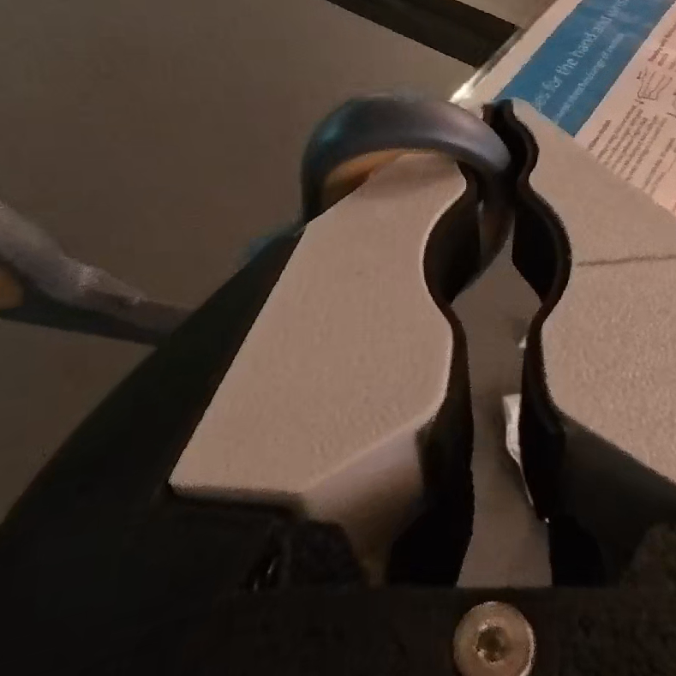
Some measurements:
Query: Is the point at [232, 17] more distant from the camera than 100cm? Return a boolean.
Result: False
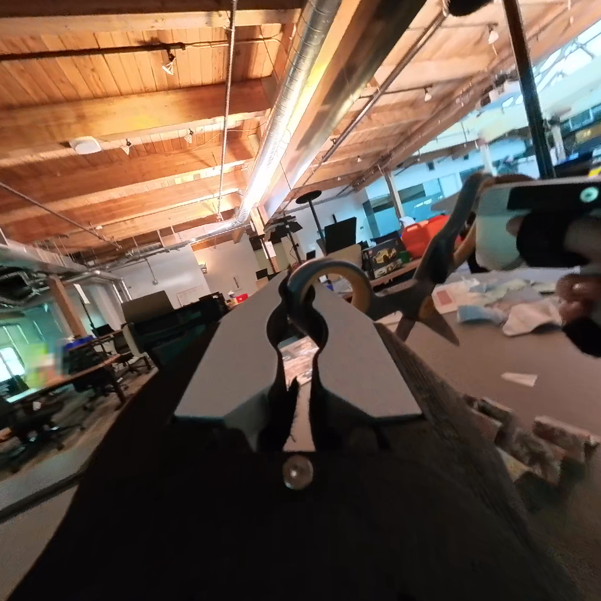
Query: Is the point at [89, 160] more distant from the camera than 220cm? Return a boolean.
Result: True
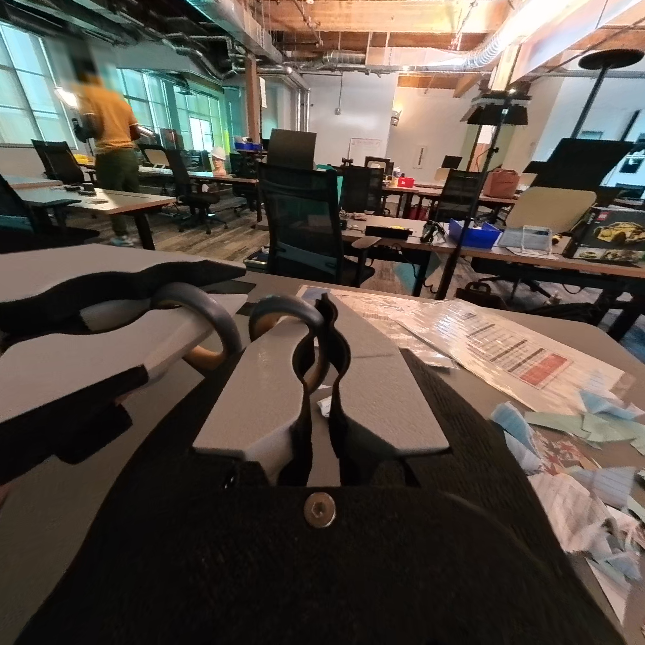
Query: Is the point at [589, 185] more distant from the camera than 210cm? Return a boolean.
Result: False
